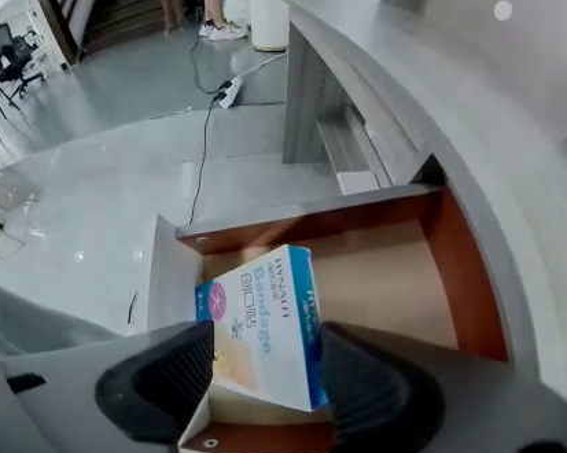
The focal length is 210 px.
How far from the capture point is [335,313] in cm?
18.4

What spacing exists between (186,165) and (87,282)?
76.6 centimetres

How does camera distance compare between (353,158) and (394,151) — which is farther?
(353,158)

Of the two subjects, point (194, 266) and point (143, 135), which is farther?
point (143, 135)

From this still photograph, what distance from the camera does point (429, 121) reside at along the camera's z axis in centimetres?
8.8

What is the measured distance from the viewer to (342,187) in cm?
62.6

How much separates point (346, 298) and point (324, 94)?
0.761m

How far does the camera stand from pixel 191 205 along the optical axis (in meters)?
0.902

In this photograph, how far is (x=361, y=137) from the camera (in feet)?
2.355

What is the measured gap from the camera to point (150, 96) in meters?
0.854

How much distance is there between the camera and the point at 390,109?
170 millimetres

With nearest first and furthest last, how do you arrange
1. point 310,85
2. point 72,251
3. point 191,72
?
point 310,85 → point 72,251 → point 191,72

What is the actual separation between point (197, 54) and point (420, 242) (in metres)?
1.705

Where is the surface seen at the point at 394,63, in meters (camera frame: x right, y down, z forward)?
(0.081, -0.114, 0.116)

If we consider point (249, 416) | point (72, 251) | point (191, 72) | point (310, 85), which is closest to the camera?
point (249, 416)

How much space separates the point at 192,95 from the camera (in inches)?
32.93

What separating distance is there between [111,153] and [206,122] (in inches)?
22.10

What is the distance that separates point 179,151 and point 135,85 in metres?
0.612

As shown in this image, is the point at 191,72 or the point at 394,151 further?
the point at 191,72

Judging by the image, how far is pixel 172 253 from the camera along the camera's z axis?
0.542ft

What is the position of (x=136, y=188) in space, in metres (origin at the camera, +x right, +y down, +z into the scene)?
(-0.775, -0.201, 0.933)

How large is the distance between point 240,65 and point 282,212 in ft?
4.150

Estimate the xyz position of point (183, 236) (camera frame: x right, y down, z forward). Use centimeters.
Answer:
(-9.0, 0.9, 17.3)
